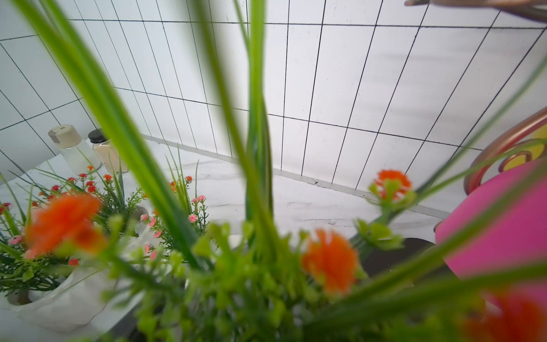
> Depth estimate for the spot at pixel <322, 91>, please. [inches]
Roughly 14.5 inches.
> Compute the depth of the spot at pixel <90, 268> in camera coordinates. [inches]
Roughly 10.6 inches.
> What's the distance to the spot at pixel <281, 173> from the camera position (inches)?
Roughly 20.1 inches.
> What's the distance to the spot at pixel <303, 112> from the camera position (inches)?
Roughly 16.0 inches.
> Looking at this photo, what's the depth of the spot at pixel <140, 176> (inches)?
Roughly 3.5 inches.
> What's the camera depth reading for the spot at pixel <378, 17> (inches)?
Roughly 11.1 inches.
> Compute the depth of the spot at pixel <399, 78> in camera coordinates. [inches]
Roughly 12.3 inches.
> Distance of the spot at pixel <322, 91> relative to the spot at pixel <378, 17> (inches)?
Roughly 4.9 inches.
